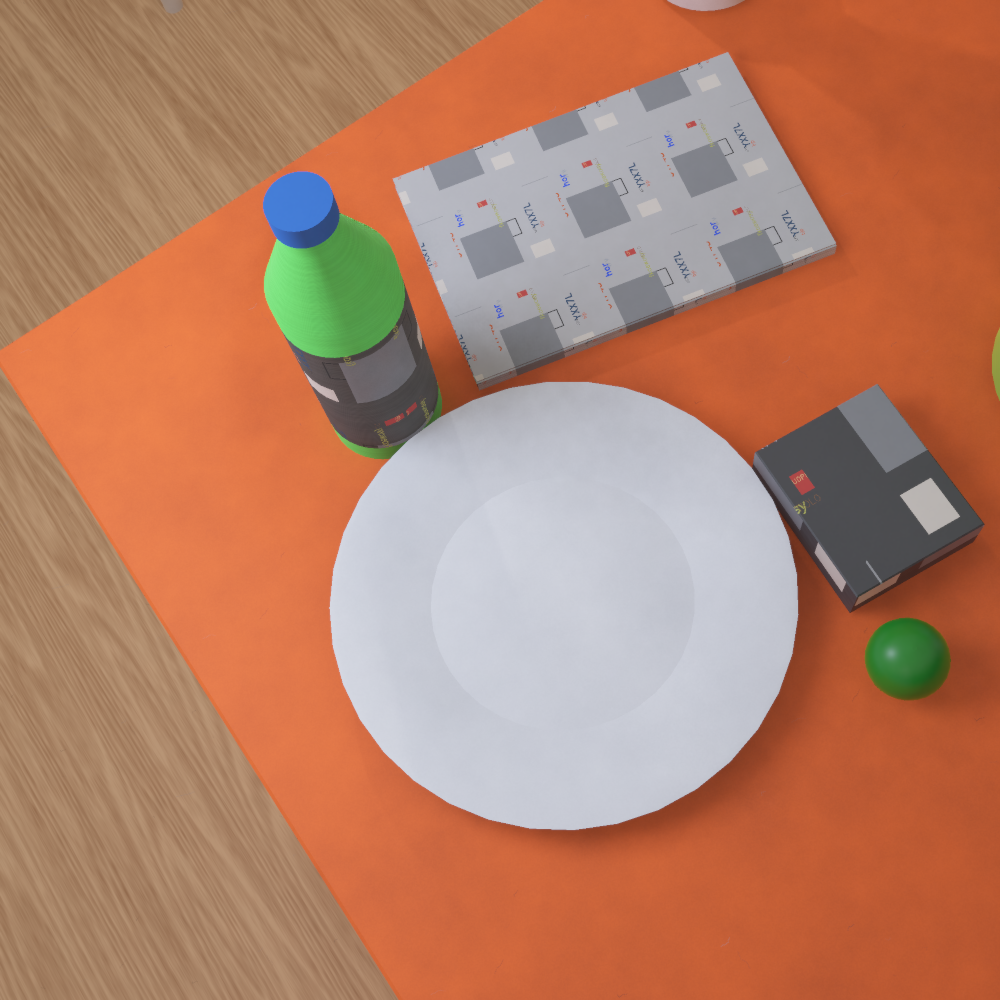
[INFO] the box at (865,497) camera depth (centimetres): 67.0
[INFO] lens-to-ball at (907,659) distance (centimetres): 62.6
[INFO] less depth (the bottle at (347,318) vs the book at (610,219)): bottle
[INFO] measured depth of the point at (559,261) (centimetres): 76.0
[INFO] range to the point at (848,203) (centimetres): 76.4
[INFO] the point at (508,686) depth (from camera) (centimetres): 67.8
[INFO] the point at (299,383) distance from lens (centimetres): 76.0
